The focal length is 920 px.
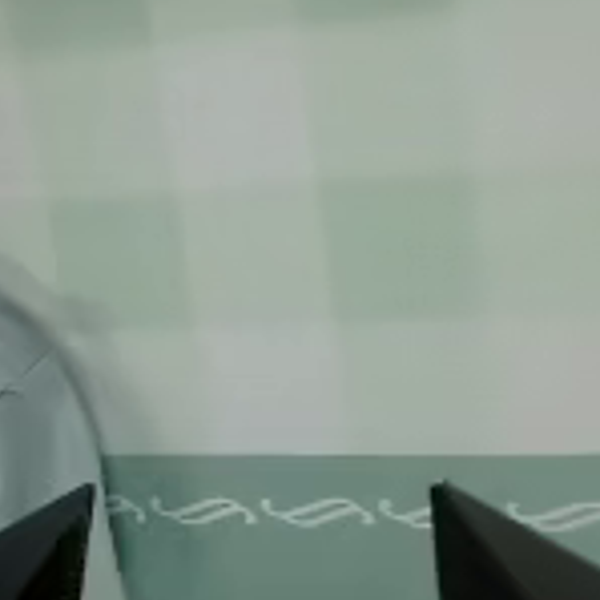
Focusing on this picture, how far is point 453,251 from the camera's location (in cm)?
25.7

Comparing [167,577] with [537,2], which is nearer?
[537,2]

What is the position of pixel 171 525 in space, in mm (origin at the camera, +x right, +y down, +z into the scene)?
(-41, 72, 289)

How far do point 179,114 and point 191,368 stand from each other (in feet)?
0.244

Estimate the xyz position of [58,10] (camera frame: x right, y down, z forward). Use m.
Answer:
(-0.067, -0.081, 0.257)

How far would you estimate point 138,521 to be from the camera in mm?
291

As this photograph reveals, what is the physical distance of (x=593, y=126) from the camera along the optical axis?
0.245 metres

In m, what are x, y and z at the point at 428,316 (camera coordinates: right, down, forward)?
(0.036, 0.005, 0.262)

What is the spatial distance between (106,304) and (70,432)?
0.045m

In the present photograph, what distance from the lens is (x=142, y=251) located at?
27.0 cm

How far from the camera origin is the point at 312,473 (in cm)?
27.8

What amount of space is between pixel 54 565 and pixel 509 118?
0.161m

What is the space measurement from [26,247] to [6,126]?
3.6cm

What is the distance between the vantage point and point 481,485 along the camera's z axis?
0.271 meters

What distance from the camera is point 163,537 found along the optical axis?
291 mm

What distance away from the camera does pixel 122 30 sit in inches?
10.08

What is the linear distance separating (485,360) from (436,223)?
0.136ft

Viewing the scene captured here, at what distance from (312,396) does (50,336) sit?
0.271 ft

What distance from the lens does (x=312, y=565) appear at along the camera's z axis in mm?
285
